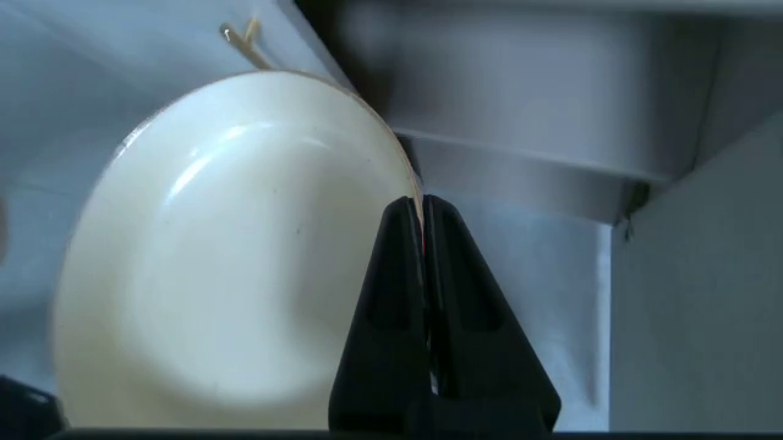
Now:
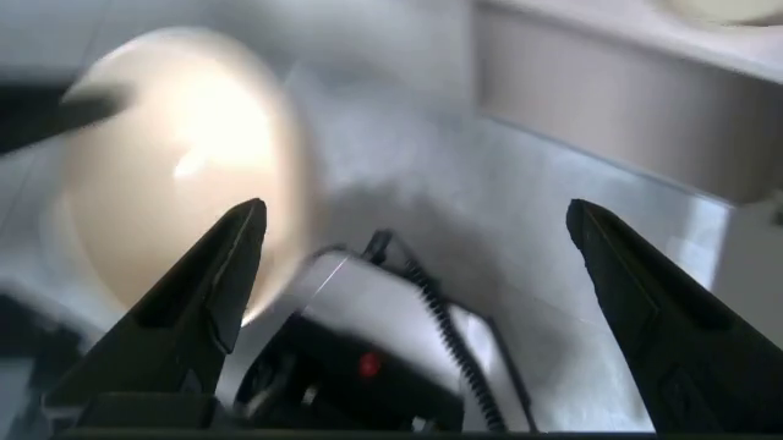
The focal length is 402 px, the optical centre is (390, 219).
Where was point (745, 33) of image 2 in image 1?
[535, 139]
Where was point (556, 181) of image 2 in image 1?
[495, 228]
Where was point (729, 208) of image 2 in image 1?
[611, 232]
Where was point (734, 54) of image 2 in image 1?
[531, 152]
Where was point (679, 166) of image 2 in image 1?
[569, 207]
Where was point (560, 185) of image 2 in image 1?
[499, 230]
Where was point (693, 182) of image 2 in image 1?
[581, 217]
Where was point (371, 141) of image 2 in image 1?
hidden
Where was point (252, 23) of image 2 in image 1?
hidden
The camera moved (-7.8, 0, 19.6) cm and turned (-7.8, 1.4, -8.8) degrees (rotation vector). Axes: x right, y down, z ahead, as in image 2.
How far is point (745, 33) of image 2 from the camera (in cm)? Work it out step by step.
Match in image 1: (535, 139)
Lens distortion: small
Without the rotation = (535, 139) rotated by (7.8, -1.4, 8.8) degrees = (544, 105)
Disparity in x = 544 - 745 = -201 px
Pixels from centre = 544 - 390 = 154 px
Depth = (focal length * move right - pixels from centre * move ahead) / disparity = (402 * (-7.8) - 154 * 19.6) / (-201) = (-3135.6 - 3018.4) / (-201) = -6154 / (-201) = 30.6 cm
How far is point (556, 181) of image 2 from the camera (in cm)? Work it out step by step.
Match in image 1: (495, 228)
Lens distortion: small
Without the rotation = (495, 228) rotated by (7.8, -1.4, 8.8) degrees = (487, 189)
Disparity in x = 487 - 556 = -69 px
Pixels from centre = 487 - 390 = 97 px
Depth = (focal length * move right - pixels from centre * move ahead) / disparity = (402 * (-7.8) - 97 * 19.6) / (-69) = (-3135.6 - 1901.2) / (-69) = -5036.8 / (-69) = 73.0 cm
